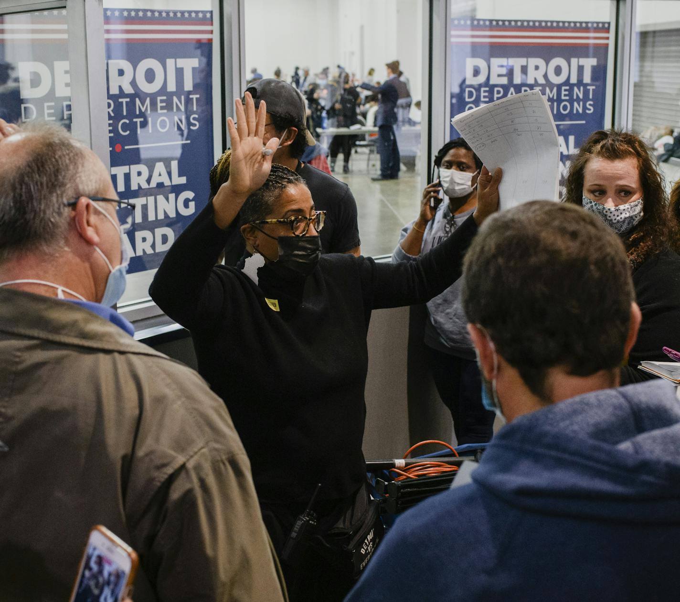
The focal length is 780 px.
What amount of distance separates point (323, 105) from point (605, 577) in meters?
11.7

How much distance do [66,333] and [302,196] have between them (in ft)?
3.44

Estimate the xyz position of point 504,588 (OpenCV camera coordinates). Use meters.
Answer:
(0.18, 0.31, 0.83)

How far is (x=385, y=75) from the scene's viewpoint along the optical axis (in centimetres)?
1675

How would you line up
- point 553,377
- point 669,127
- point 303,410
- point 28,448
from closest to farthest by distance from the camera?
point 553,377 < point 28,448 < point 303,410 < point 669,127

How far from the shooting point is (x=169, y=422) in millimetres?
1144

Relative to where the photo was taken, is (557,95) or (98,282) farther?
(557,95)

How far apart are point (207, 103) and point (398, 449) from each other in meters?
1.83

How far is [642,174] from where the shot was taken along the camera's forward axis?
7.68 ft

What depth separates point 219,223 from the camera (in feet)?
5.89

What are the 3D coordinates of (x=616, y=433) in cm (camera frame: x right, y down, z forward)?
(30, 14, 84)

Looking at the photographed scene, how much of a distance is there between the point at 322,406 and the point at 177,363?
79 centimetres

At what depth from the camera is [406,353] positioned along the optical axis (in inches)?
147

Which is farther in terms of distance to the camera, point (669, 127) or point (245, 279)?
point (669, 127)

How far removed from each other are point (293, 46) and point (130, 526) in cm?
1700

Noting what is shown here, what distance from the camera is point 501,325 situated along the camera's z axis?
3.01ft

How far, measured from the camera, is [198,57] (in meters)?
3.09

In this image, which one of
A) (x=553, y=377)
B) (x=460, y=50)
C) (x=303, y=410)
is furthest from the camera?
(x=460, y=50)

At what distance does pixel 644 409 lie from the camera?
86 cm

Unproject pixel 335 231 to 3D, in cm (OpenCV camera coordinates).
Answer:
(-2, -26, 296)

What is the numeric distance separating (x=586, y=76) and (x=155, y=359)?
3.75 m

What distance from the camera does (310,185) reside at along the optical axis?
294cm
